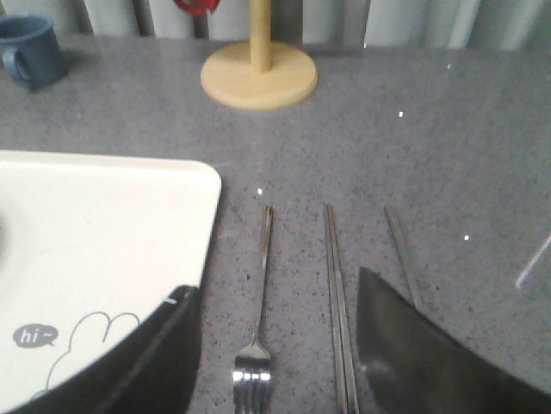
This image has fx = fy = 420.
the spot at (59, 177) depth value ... 41.2 cm.
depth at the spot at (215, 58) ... 54.8 cm.
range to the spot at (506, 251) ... 36.2 cm.
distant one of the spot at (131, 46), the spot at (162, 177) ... The spot at (131, 46).
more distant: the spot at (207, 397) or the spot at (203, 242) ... The spot at (203, 242).
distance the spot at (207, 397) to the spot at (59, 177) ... 25.6 cm.
